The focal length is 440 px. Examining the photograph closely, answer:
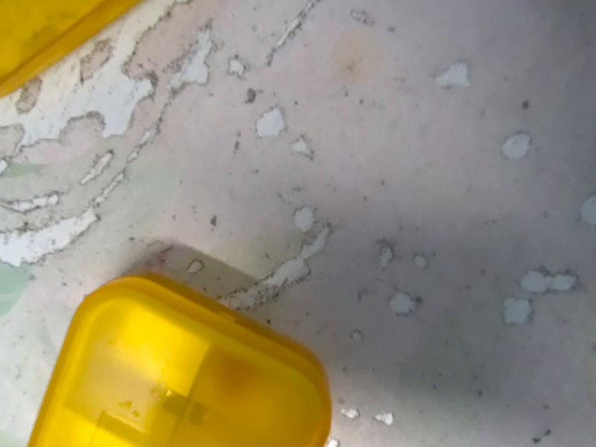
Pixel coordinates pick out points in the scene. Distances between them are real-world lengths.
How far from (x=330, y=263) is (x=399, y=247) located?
0.063ft

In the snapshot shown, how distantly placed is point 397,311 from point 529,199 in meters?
0.04

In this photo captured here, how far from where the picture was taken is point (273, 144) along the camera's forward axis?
12.1cm

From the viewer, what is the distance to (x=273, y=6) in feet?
0.39

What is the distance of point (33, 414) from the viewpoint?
5.22 inches

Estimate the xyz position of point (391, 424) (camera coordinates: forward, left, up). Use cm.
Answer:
(12.6, -2.7, -5.4)

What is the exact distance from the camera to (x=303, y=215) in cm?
12.2

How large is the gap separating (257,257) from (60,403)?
0.06m

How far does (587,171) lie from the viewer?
0.386 ft

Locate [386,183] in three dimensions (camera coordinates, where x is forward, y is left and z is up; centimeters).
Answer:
(12.0, -2.4, 1.0)

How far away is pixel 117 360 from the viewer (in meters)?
0.11

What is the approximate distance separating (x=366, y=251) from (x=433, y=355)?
0.03 m

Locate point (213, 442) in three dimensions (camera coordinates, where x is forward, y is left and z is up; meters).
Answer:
(0.110, 0.022, -0.052)

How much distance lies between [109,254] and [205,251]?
28 millimetres

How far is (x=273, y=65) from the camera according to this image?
11.9 cm

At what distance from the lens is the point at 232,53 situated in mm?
119

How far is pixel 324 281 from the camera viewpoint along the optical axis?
0.406 ft

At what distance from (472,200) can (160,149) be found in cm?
8.6
